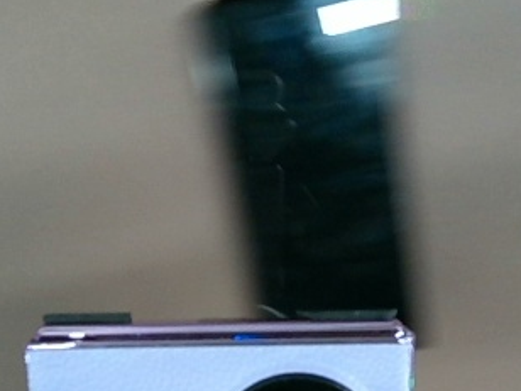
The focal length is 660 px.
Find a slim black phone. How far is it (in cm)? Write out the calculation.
Location: (305, 53)
Endpoints: (227, 158), (396, 150)
Apparent size = sqrt((396 - 227)**2 + (158 - 150)**2) = 169 px
Physical size ~ 7.1 cm
Distance = focal length * physical size / apparent size = 660 * 7.1 / 169 = 27.7 cm
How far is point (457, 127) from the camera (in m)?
0.276
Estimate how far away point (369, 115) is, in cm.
26.9
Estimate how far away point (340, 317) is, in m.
0.140
